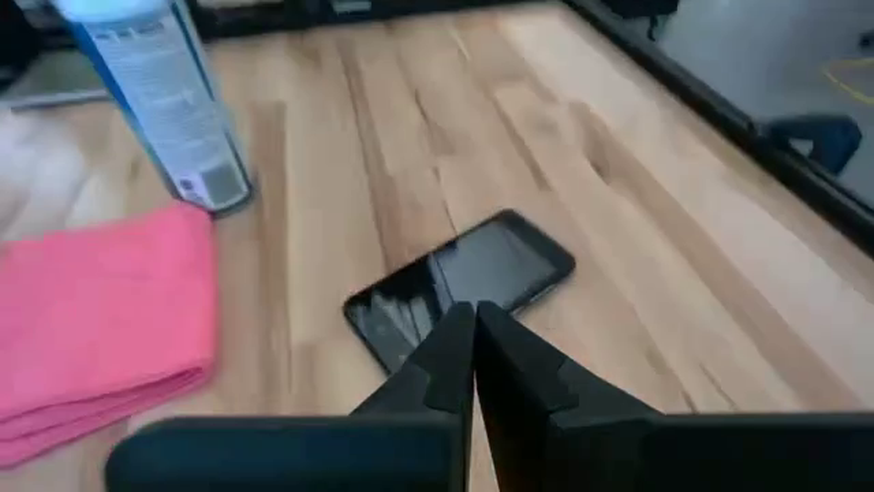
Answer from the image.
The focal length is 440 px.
How far ahead of the fingertips is the phone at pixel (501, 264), measured along the gripper's pointing direction?
192 mm
Determine whether the gripper is lined up with the phone to a tolerance of 30 mm. Yes or no?
no
from the fingertips, is the pink microfiber cloth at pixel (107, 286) under 200 mm away
Yes or no?
no
